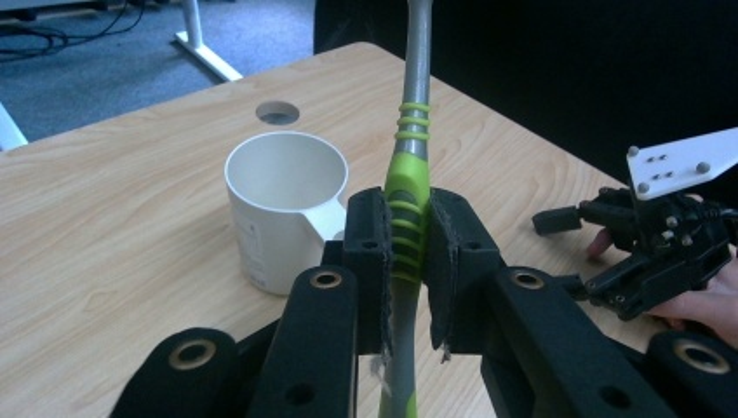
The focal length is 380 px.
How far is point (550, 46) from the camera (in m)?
1.122
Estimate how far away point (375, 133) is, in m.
0.443
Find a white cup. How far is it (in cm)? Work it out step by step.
Pixel: (286, 168)
Edge pixels: (286, 131), (286, 293)
Span in the image = 293 - 131 = 162 px
Real span ≈ 11.4 cm
Distance from the camera = focal length * real span / span in the image = 380 * 11.4 / 162 = 26.7 cm
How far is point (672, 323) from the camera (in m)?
0.318
